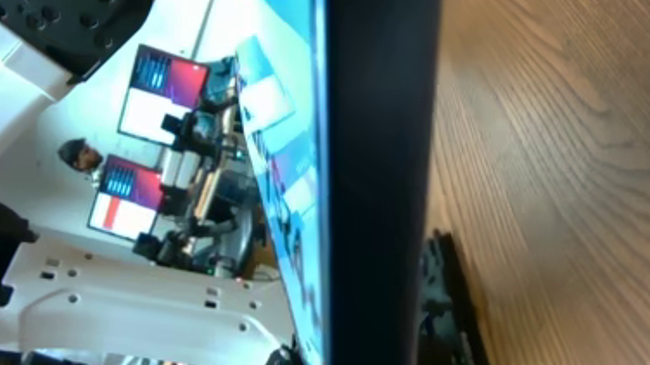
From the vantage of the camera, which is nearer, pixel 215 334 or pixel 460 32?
pixel 215 334

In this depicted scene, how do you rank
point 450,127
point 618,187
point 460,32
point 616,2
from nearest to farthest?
1. point 618,187
2. point 616,2
3. point 450,127
4. point 460,32

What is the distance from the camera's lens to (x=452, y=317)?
0.496 metres

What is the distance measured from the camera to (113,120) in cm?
394.7

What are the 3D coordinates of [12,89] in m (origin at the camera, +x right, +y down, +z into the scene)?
(-0.136, -0.041, 0.246)

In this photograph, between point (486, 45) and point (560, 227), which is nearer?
point (560, 227)

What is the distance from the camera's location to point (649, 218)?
1.170ft

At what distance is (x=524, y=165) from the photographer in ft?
1.636

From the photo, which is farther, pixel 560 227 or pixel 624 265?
pixel 560 227

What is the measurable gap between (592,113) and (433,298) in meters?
0.219

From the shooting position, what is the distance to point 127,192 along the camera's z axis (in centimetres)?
384.9

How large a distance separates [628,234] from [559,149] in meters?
0.111

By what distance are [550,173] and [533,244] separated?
61 millimetres

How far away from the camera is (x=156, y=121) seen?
3.784m

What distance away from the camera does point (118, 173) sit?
3.808 meters

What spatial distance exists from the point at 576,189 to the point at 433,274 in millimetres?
175

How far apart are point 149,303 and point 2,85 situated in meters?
0.177

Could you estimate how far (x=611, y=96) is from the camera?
0.423 meters

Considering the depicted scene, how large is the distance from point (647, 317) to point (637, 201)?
78mm

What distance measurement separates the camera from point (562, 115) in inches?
18.47

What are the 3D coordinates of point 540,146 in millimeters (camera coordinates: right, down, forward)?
(189, -32, 485)

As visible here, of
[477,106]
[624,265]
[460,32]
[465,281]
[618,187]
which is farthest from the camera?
[460,32]

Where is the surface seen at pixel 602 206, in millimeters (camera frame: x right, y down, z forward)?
(200, 17, 398)
